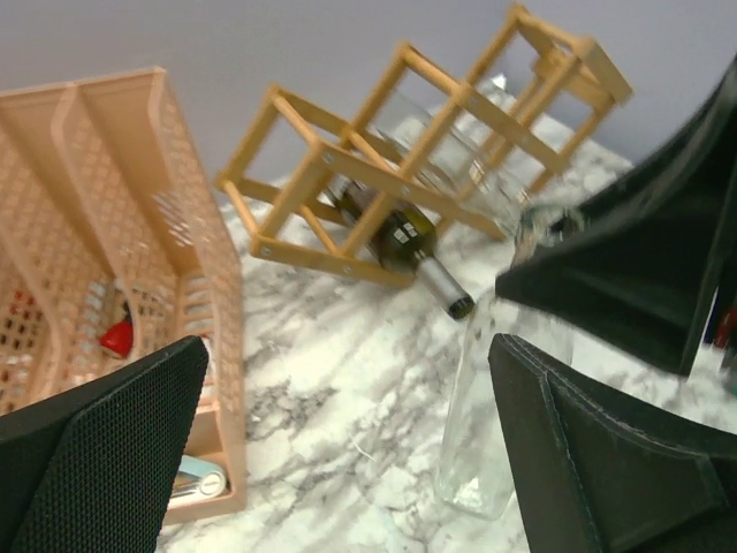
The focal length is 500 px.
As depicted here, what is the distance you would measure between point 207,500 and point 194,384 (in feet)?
1.18

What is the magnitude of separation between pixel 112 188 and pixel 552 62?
0.50 meters

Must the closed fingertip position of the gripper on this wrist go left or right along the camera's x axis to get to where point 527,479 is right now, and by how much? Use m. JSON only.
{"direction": "right", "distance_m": 0.045}

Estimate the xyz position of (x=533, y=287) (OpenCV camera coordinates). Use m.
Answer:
(0.068, 0.005, 0.206)

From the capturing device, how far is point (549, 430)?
0.10 metres

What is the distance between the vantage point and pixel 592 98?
0.58 m

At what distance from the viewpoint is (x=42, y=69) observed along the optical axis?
1.724ft

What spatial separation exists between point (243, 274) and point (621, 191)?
1.738 feet

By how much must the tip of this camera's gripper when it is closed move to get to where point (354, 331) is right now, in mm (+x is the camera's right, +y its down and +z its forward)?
(-10, 43, 436)

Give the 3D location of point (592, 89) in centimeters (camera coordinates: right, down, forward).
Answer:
(25.8, -21.6, 57.3)

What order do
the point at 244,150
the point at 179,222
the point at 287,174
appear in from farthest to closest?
the point at 287,174 > the point at 179,222 > the point at 244,150

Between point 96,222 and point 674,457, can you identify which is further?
point 96,222

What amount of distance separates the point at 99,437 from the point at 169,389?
3.2cm

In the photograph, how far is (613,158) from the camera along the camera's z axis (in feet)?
2.46

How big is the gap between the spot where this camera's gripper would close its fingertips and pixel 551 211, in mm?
126

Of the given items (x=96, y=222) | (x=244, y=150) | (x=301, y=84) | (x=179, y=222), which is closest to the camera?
(x=96, y=222)

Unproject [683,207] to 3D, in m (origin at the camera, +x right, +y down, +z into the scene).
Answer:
(0.095, -0.021, 0.150)

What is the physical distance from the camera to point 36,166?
50.6cm

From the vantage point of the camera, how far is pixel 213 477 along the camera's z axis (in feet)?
1.49

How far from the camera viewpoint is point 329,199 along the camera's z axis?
63.3 cm

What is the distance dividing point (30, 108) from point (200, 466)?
371 mm

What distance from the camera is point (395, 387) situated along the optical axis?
0.54m

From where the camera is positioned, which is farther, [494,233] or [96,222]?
[494,233]

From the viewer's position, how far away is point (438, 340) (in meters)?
0.57

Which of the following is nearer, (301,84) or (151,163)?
(151,163)

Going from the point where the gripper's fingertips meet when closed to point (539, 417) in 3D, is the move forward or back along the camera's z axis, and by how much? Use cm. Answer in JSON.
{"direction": "back", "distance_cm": 3.9}

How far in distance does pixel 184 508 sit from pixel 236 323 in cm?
20.3
